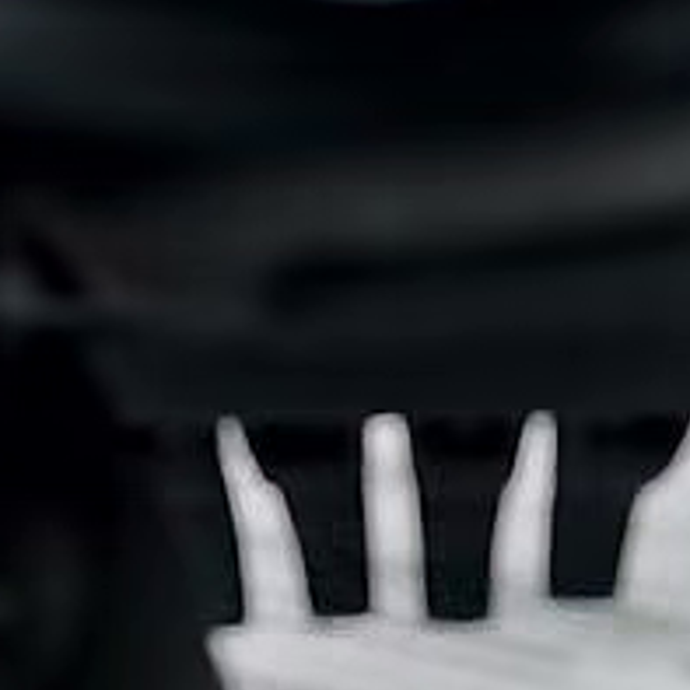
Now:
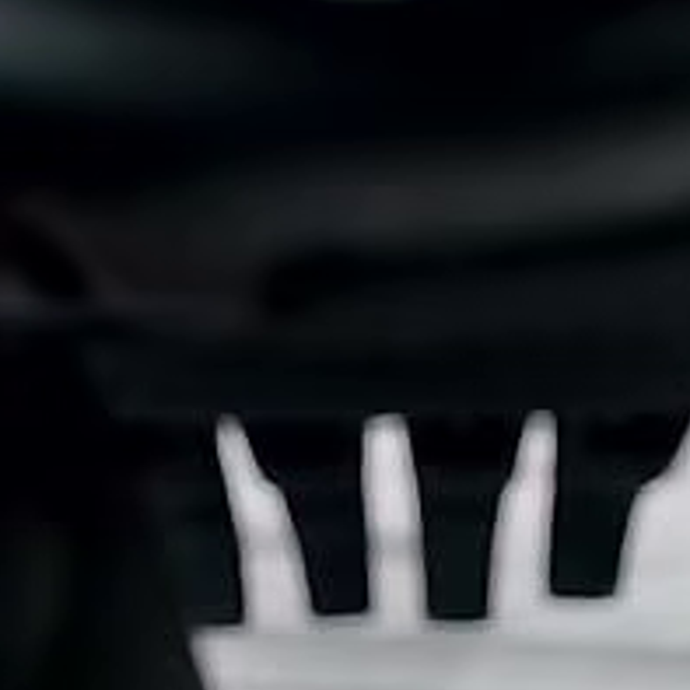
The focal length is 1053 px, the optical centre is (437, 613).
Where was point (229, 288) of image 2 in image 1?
on the gripper
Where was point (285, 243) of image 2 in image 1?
on the gripper
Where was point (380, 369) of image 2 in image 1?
on the gripper
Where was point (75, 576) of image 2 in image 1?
on the gripper
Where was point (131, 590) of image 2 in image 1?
on the gripper
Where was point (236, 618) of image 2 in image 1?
on the gripper
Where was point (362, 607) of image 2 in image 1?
on the gripper
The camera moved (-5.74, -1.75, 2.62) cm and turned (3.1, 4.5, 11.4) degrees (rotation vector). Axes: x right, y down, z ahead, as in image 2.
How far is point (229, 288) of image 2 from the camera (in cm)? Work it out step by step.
Same point in image 1: it moves with the camera, so can't triangulate
Estimated depth ≈ 6.1 cm
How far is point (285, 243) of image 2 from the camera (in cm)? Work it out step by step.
Same point in image 1: it moves with the camera, so can't triangulate
Estimated depth ≈ 5.9 cm
